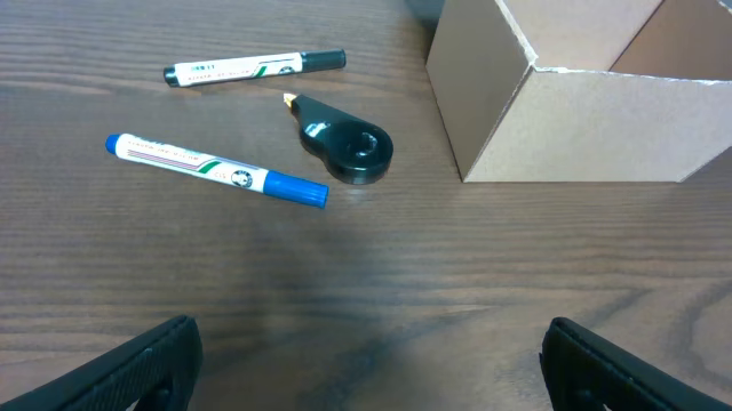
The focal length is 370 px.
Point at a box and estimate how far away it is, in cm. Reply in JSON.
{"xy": [583, 87], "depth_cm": 19.6}
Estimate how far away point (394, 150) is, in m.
0.275
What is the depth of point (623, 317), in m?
0.226
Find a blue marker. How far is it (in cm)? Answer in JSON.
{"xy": [204, 166], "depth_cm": 22.6}
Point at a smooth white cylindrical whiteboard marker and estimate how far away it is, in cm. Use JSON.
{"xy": [187, 74], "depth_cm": 26.8}
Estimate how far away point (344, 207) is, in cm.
24.2
